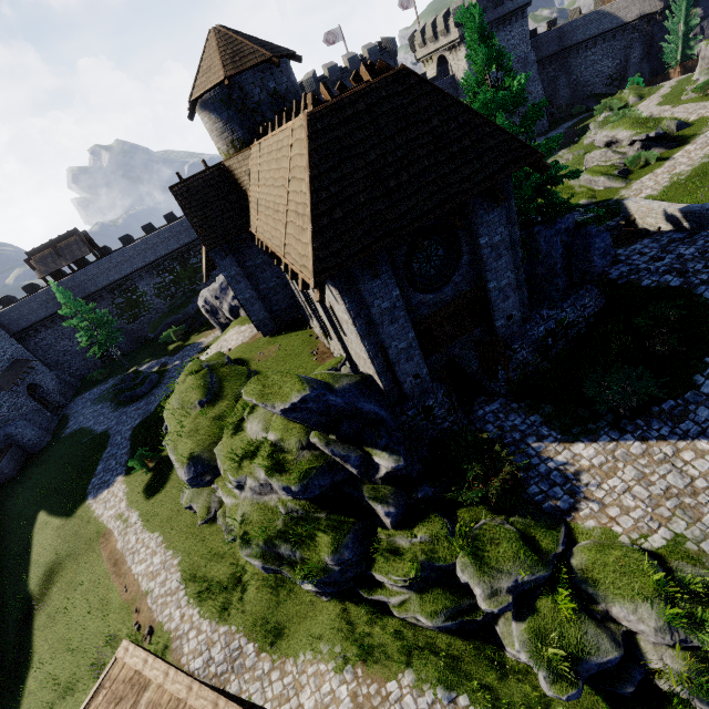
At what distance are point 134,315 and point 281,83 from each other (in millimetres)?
37220

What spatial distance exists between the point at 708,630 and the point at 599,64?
216ft

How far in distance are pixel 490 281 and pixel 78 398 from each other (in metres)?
44.7

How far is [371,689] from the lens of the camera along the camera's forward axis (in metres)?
10.2

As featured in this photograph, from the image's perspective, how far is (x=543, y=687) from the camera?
827 cm

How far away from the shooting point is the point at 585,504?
389 inches

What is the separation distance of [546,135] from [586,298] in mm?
47752

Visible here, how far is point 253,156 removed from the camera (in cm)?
1689

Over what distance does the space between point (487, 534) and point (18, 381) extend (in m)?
44.1

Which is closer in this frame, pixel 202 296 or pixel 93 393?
pixel 202 296

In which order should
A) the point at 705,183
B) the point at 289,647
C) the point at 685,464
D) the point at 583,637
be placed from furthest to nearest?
the point at 705,183, the point at 289,647, the point at 685,464, the point at 583,637

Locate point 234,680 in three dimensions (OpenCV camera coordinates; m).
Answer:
(-4.09, 11.09, 12.05)

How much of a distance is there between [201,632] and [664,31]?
237 ft

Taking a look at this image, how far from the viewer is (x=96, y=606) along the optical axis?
1742cm

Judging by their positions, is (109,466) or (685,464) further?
(109,466)

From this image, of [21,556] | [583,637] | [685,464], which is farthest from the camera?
[21,556]

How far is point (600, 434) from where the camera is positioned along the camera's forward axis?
1100cm

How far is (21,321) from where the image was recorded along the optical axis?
131 ft

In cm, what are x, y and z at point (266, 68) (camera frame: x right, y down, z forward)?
(-415, -1351, 1672)

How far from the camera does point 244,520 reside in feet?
40.6

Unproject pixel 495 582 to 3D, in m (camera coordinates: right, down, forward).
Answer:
(3.60, 5.80, 9.03)

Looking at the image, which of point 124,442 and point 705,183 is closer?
point 705,183

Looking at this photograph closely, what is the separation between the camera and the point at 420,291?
424 inches
